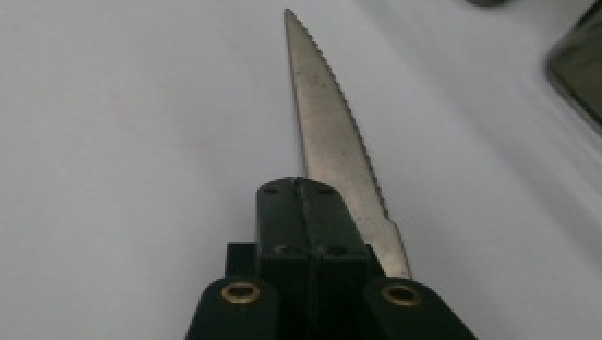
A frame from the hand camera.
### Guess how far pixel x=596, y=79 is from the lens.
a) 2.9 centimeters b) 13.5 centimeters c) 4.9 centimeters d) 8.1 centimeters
b

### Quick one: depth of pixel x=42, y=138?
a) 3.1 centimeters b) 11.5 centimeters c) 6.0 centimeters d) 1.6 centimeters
b

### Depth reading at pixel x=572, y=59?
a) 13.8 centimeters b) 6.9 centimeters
a

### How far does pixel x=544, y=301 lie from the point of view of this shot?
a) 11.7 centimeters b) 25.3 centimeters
a

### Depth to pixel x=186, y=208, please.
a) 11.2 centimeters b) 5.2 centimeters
a

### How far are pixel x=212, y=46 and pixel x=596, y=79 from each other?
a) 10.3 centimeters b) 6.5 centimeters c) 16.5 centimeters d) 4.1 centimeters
a

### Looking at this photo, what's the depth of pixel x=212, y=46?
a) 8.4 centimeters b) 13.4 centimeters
b

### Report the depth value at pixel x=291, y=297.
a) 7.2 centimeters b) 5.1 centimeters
a

